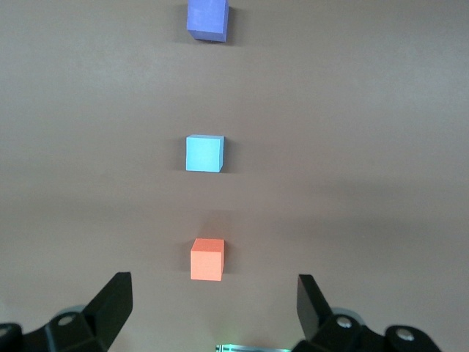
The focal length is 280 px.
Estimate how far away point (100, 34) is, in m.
0.519
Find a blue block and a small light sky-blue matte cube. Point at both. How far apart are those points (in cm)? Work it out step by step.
Blue block: pixel (207, 15), depth ≈ 45.2 cm
Small light sky-blue matte cube: pixel (204, 149), depth ≈ 49.4 cm
Gap across the image ≈ 21.3 cm
Depth gap = 49.4 − 45.2 = 4.2 cm
Total distance = √(gap across the image² + depth gap²) = √(21.3² + 4.2²) = 21.7 cm
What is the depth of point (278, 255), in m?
0.609
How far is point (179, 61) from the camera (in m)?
0.526
